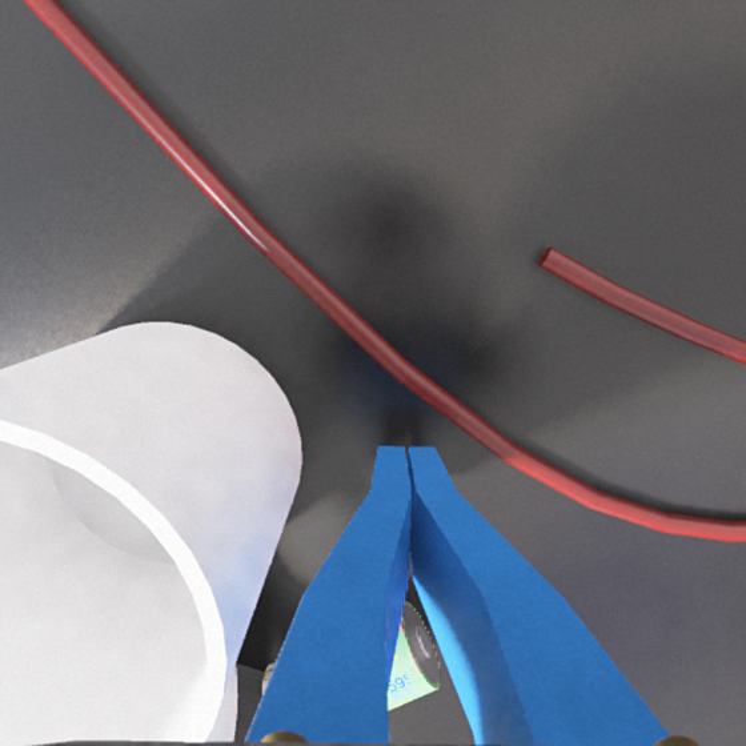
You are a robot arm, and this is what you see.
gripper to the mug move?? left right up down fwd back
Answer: The mug is 9.0 cm left, 2.9 cm down and 0.5 cm forward.
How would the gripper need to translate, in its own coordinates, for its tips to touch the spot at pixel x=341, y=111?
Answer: That's 1.7 cm left, 9.9 cm up and 1.3 cm forward.
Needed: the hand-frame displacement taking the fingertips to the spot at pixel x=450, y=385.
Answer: It's 1.4 cm right, 2.5 cm up and 1.4 cm forward.
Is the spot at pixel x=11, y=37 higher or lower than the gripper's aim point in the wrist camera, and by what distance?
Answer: Should be 11.6 cm up.
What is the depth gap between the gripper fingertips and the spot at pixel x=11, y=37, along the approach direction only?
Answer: Estimated 1.4 cm.
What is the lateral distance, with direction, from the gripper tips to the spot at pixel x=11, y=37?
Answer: Around 10.1 cm left.
